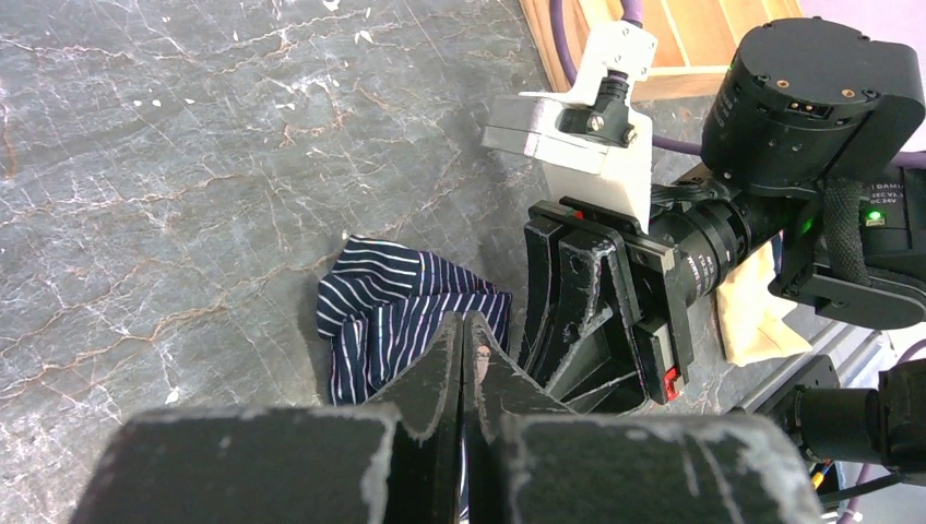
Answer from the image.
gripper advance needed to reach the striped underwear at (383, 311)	5 cm
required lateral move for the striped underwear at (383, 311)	Left
